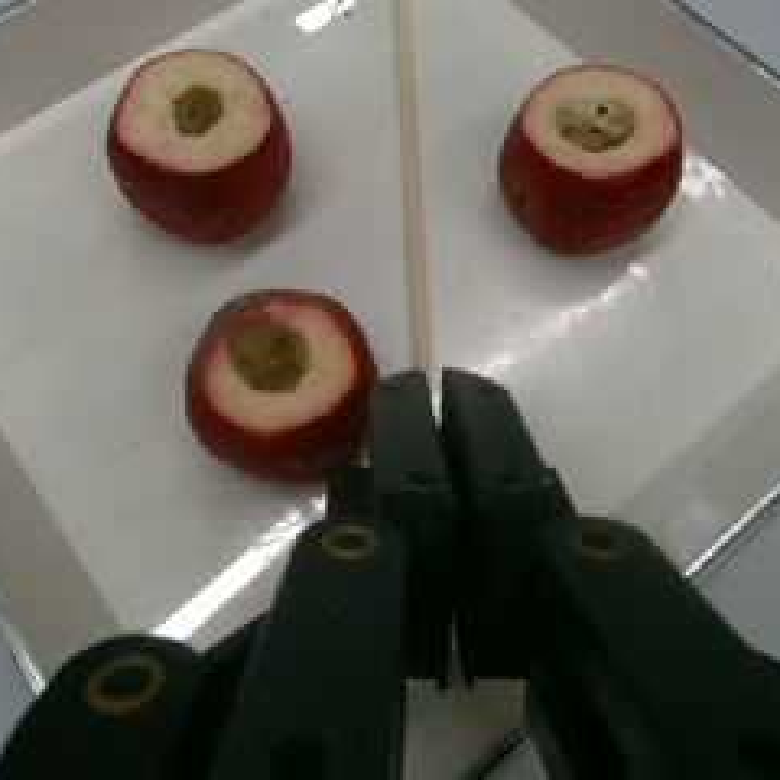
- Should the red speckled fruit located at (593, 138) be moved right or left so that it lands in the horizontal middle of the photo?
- left
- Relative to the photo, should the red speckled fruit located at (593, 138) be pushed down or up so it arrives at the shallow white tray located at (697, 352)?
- down
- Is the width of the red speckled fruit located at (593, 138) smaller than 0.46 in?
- no
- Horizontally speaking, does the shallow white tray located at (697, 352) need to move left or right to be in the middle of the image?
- left
